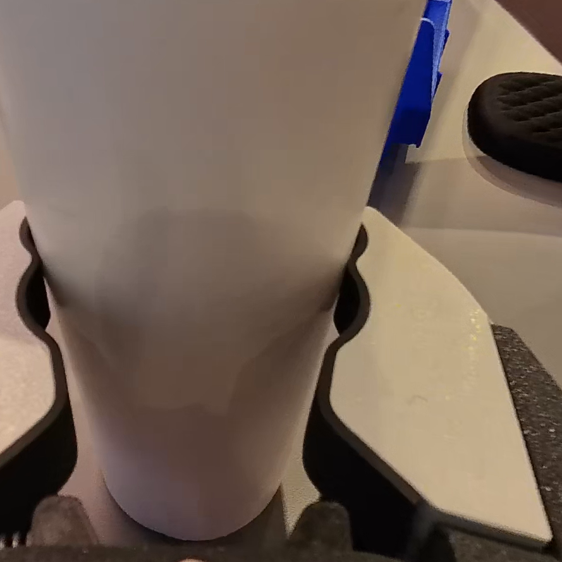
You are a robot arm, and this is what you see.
Question: In the actual world, pixel (x=49, y=526) is how far from pixel (x=32, y=312)? Use millimeters. Leave out the unit.
Answer: 48

Question: Camera distance of pixel (x=327, y=191)? Use millimeters. Leave out the unit.
Answer: 78

Question: distance from pixel (x=521, y=4) to pixel (x=102, y=535)? Use millimeters. Leave out the unit.
Answer: 303

Question: What's the camera's distance to pixel (x=521, y=4)? Use millimeters. Leave out the unit.
Answer: 267

Question: How far are pixel (x=327, y=191) and pixel (x=549, y=316) from each other? Use millimeters. Leave out the unit.
Answer: 234

Question: distance camera pixel (x=49, y=526)
Use millimeters. Leave out the unit.
Answer: 56

Question: Can you tell me which is farther away, pixel (x=86, y=131) or pixel (x=102, y=535)?
Answer: pixel (x=102, y=535)

